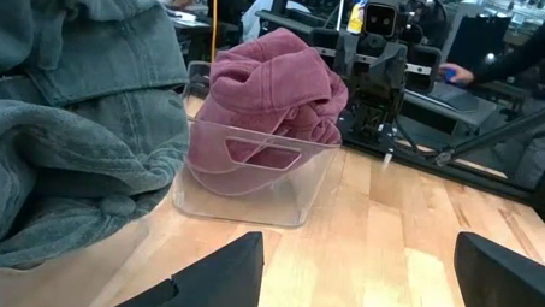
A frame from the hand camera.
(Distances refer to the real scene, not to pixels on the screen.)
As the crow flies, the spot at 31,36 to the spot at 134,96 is 7 centimeters.
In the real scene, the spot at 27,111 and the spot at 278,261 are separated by 26 centimeters, point to point.
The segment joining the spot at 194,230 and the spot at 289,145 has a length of 13 centimeters.
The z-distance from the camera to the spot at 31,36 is 22 centimeters.
